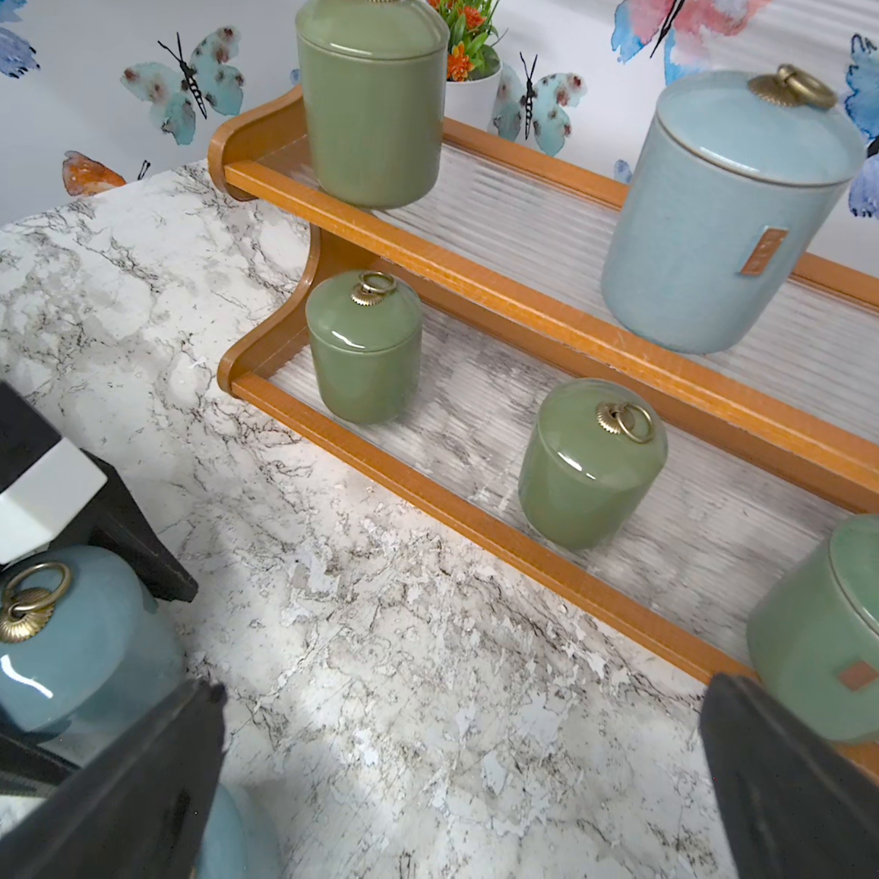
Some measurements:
- L/R of the blue canister at <748, 165> w.r.t. gripper: right
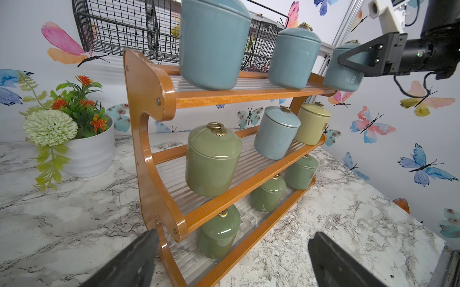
- L/R of the blue canister at <214, 21> w.r.t. gripper: left
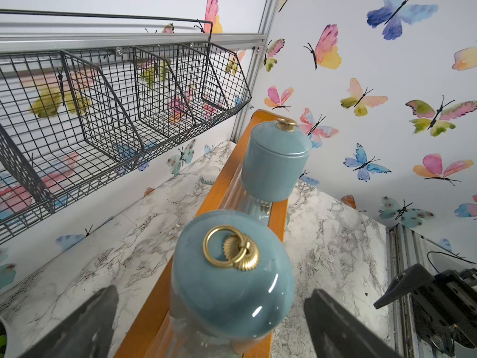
- L/R of the blue canister at <279, 147> w.r.t. gripper: right
